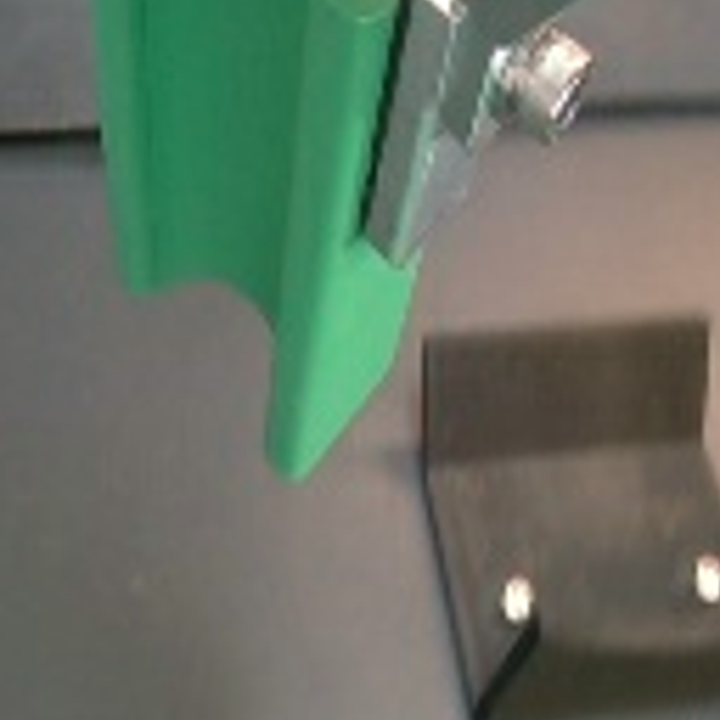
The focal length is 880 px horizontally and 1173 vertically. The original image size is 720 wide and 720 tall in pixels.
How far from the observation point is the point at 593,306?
0.43m

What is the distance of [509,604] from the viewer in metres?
0.35

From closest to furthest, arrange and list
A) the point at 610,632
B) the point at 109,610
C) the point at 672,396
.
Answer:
1. the point at 610,632
2. the point at 109,610
3. the point at 672,396

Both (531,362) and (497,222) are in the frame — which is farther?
(497,222)

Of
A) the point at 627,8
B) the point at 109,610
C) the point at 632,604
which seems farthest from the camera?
the point at 627,8

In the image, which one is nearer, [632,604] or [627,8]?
[632,604]

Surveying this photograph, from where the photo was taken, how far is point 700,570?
0.37m

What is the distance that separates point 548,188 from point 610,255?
0.04 meters

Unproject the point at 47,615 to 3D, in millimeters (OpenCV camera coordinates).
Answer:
(-116, 72, 322)

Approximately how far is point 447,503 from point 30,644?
0.540 feet

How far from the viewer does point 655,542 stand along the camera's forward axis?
374 millimetres

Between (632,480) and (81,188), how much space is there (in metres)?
0.26

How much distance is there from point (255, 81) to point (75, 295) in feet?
0.81

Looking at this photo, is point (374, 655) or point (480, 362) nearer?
point (374, 655)

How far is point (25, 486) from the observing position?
1.116ft

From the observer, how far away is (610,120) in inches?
19.09

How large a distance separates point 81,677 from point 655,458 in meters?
0.24

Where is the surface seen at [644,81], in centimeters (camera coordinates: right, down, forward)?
(14.6, -11.0, 48.1)

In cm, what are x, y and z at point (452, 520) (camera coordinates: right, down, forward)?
(3.5, 4.6, 36.2)

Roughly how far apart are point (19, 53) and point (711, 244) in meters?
0.34

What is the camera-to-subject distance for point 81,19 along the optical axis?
40.2 centimetres

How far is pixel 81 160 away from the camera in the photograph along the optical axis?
413 mm

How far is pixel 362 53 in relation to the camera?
10.8 cm
